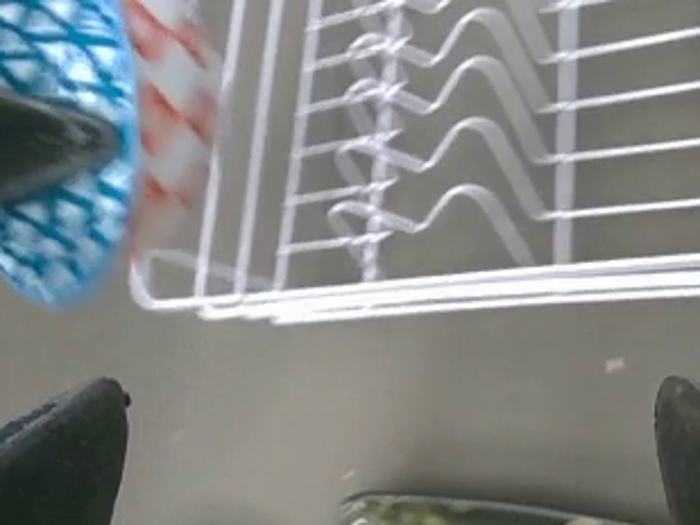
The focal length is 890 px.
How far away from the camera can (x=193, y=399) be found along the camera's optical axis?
0.557m

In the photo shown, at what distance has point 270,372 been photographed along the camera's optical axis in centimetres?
53.0

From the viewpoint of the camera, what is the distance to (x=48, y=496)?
11.8cm

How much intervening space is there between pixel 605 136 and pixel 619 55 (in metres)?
0.046

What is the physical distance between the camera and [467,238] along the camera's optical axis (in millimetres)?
481

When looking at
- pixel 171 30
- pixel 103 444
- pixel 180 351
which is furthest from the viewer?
pixel 180 351

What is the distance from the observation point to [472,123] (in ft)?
1.628

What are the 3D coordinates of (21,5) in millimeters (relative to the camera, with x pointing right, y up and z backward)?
(-108, 85, -300)

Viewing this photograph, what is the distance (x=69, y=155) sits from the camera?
307mm

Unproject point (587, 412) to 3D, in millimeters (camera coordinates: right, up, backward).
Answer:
(114, -72, -418)

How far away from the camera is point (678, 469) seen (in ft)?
0.444

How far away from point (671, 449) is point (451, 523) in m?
0.297

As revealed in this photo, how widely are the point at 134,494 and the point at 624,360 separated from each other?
316mm

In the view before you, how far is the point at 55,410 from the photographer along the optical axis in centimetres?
12.5

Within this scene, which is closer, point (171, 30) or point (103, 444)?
point (103, 444)

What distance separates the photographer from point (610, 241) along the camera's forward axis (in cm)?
43.4

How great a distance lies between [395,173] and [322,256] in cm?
6.6

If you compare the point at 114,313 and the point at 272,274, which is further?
the point at 114,313

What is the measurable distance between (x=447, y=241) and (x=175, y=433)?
0.212 m

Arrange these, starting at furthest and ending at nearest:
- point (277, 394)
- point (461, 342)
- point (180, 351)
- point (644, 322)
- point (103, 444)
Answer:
1. point (180, 351)
2. point (277, 394)
3. point (461, 342)
4. point (644, 322)
5. point (103, 444)

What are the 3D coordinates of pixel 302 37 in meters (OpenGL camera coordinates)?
(-0.031, 0.149, -0.593)

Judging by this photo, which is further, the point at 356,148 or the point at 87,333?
the point at 87,333

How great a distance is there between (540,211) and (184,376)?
0.249 meters
